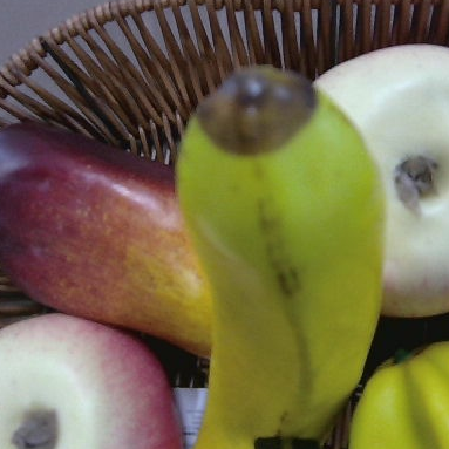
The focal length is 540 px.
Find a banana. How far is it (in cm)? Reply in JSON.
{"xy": [288, 151], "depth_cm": 10.4}
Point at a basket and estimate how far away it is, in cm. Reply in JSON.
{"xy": [145, 54], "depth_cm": 20.8}
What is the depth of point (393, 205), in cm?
13.4
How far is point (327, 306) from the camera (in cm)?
11.5
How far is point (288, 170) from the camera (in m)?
0.105
